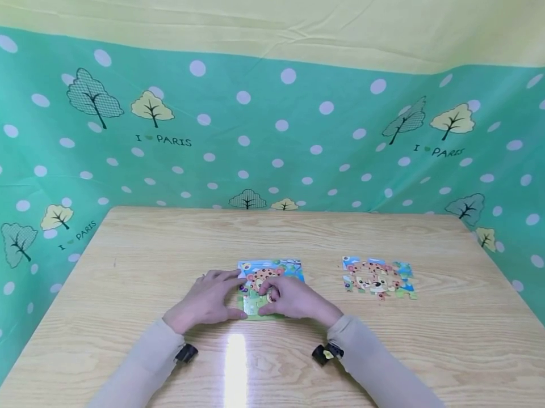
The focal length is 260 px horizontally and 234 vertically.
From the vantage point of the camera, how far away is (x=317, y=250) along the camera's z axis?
0.666m

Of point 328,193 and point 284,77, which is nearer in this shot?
point 284,77

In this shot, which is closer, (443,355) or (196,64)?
(196,64)

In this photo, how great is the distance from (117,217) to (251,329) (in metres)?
0.486

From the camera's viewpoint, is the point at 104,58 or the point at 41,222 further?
the point at 41,222

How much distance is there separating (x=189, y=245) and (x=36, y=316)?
1.230 ft

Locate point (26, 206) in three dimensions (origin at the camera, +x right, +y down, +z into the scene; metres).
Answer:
(-0.517, 0.006, 0.518)

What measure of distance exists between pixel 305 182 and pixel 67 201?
1.909 ft

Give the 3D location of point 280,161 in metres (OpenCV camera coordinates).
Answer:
(0.018, -0.107, 0.607)

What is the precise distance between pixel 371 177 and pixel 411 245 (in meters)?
0.216

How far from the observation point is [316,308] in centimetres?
45.4

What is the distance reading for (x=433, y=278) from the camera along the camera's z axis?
63.2 cm

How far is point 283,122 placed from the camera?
532 mm

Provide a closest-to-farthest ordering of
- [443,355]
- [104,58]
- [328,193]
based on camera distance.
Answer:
1. [104,58]
2. [443,355]
3. [328,193]

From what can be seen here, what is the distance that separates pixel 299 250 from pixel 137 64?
53.6cm

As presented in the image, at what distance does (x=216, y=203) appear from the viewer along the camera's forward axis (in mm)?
725

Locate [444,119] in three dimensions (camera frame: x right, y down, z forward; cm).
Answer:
(35.9, -19.6, 58.3)

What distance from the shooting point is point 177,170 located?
62.2 cm

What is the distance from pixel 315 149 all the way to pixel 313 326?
40.0 centimetres

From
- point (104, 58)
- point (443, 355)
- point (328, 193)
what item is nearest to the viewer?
point (104, 58)

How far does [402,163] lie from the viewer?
2.170ft

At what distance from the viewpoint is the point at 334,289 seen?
1.939 ft

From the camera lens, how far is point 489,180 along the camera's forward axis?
691 millimetres
